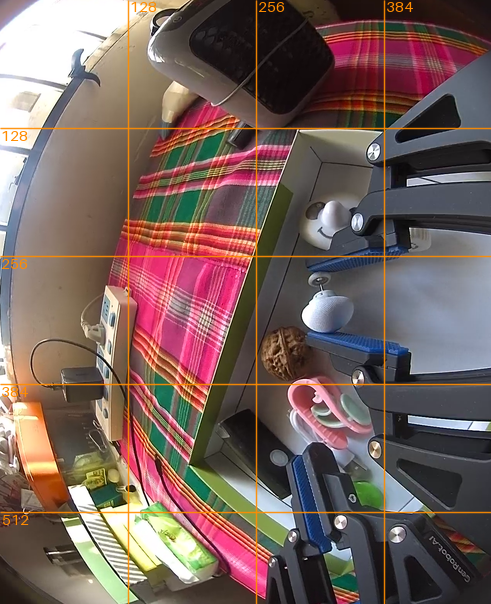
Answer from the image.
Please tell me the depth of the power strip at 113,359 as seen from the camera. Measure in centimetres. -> About 27.0 cm.
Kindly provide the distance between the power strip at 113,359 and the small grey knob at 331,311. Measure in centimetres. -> About 27.9 cm.
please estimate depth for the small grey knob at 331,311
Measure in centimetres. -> About 10.0 cm.
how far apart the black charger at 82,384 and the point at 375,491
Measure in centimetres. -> About 35.3 cm.
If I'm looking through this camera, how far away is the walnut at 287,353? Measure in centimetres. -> About 11.6 cm.
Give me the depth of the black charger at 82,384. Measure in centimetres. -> About 26.5 cm.
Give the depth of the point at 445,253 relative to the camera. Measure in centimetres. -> About 8.7 cm.
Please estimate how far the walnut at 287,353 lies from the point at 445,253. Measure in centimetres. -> About 9.9 cm.
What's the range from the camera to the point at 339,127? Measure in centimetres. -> About 12.6 cm.
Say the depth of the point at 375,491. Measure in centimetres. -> About 8.9 cm.
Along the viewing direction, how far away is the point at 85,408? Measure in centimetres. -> About 42.7 cm.
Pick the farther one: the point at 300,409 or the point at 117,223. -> The point at 117,223.
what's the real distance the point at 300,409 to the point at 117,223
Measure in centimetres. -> About 43.2 cm.
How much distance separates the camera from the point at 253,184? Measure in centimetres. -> About 17.1 cm.
